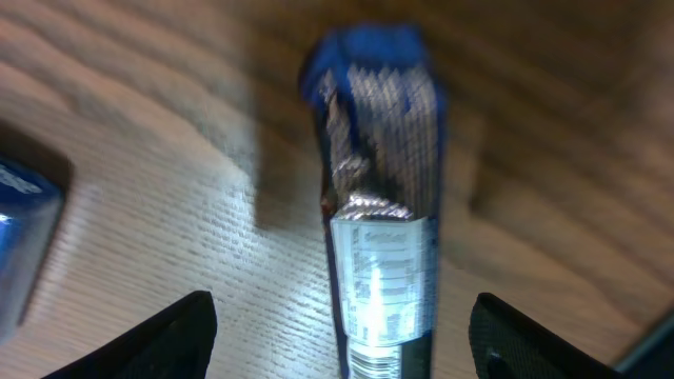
- larger camera distance pixel 245,73 or pixel 104,250: Pixel 104,250
- range to pixel 520,132: 10.4 centimeters
- camera range to pixel 374,281: 9.7 centimeters
- range to pixel 472,106: 10.2 centimeters
- Euclidean pixel 237,183–pixel 245,73: 3.6 centimeters
- depth to pixel 237,183: 11.4 centimeters
- depth reading for pixel 180,199: 11.7 centimeters
